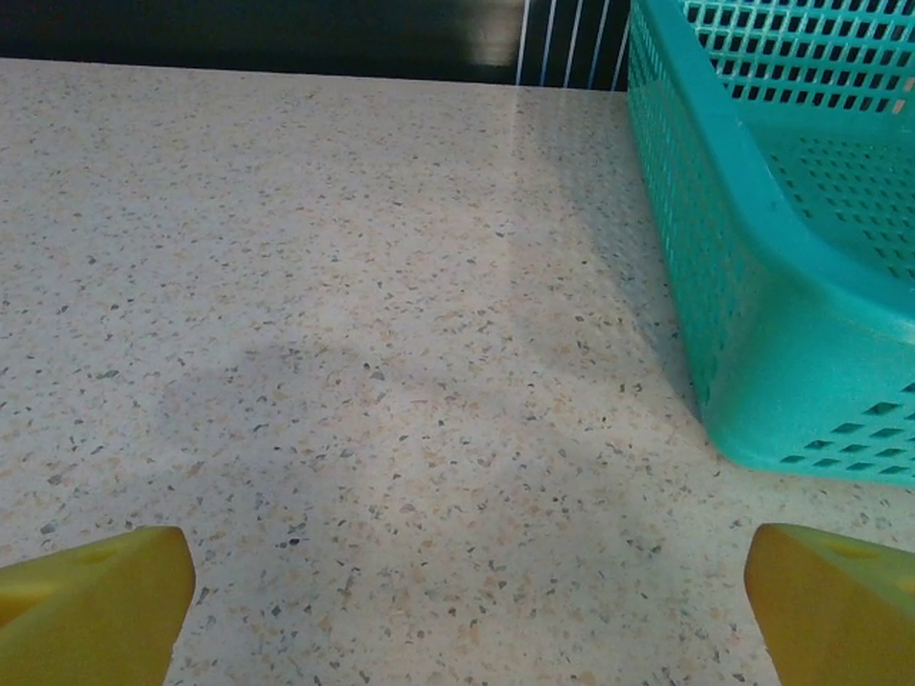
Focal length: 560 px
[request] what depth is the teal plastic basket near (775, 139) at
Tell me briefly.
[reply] Estimated at 0.359m.
